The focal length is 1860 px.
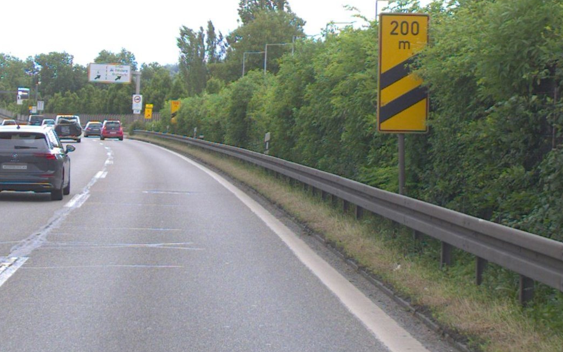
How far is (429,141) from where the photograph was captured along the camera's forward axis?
23.8 meters

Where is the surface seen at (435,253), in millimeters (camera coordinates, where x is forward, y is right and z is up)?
(19629, 1621, -803)

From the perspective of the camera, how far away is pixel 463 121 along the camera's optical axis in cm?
2164

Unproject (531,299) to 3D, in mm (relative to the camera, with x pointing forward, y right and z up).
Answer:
(14250, 1902, -935)

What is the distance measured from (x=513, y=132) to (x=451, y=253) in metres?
1.42

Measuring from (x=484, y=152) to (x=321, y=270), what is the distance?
233cm

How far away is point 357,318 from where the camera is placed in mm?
15133

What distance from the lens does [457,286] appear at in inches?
646

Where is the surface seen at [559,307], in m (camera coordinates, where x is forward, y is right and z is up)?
(14.39, 2.14, -1.00)

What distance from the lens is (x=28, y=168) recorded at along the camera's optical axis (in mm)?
33955

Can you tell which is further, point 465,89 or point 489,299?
point 465,89

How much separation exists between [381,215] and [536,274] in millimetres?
12723

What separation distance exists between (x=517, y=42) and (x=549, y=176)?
6.65ft

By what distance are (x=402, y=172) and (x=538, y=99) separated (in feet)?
24.9

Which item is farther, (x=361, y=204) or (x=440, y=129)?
(x=361, y=204)

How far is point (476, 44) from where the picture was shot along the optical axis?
805 inches

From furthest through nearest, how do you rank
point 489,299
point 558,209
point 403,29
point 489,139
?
point 403,29 → point 489,139 → point 558,209 → point 489,299

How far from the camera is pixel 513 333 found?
1271 cm

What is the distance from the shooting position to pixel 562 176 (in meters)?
16.0

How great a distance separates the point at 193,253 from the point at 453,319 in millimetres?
8374

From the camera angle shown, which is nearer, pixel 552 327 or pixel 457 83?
pixel 552 327

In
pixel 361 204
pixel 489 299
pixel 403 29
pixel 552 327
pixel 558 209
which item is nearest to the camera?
pixel 552 327

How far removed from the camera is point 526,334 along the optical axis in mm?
12699
